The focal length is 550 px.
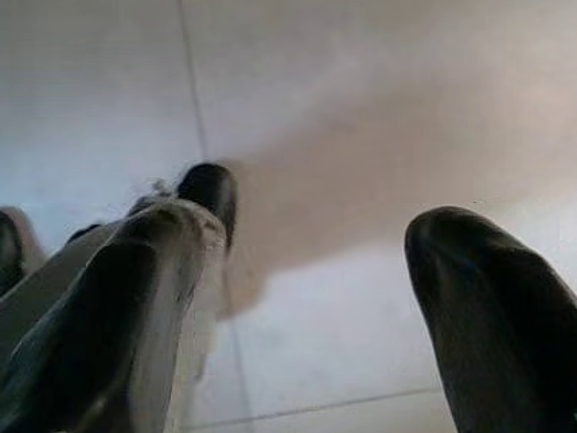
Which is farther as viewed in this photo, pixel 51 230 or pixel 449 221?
pixel 51 230

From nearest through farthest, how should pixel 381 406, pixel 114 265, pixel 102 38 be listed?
1. pixel 114 265
2. pixel 102 38
3. pixel 381 406

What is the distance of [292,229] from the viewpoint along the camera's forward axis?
0.656 meters

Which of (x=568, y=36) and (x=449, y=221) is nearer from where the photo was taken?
(x=449, y=221)

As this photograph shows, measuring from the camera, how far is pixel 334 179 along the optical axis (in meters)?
0.647

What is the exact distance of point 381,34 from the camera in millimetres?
620

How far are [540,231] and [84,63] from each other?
22.84 inches

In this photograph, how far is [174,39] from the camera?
0.612 meters

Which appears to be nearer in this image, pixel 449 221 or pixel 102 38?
pixel 449 221

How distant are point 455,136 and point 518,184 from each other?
98 mm

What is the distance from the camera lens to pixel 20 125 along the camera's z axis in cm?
62.3

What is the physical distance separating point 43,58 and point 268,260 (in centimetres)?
35.8

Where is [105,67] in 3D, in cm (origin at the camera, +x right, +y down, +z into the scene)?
(-21.5, -17.4, 61.5)

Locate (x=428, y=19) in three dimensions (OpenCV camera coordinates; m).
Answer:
(0.161, -0.228, 0.621)

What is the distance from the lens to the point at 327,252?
2.175ft

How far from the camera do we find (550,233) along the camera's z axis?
675 mm

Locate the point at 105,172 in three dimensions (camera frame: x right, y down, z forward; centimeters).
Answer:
(-21.8, -5.2, 63.5)

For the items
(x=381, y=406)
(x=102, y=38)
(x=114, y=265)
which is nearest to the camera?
(x=114, y=265)

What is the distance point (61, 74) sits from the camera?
615 mm

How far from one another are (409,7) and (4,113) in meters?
0.492

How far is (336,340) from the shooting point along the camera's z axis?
2.244 feet

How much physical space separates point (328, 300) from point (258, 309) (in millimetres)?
86

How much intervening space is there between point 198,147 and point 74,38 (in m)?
0.193
